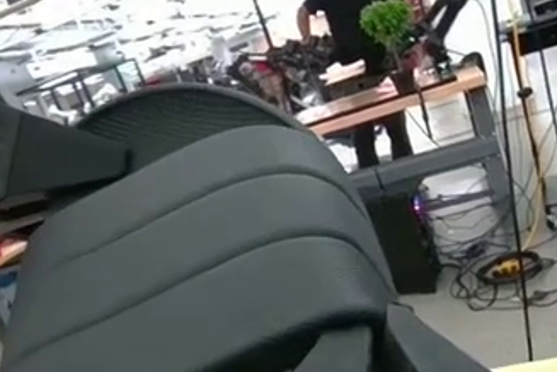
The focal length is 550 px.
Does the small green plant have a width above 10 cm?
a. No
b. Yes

b. Yes

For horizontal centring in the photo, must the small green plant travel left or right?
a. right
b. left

b. left

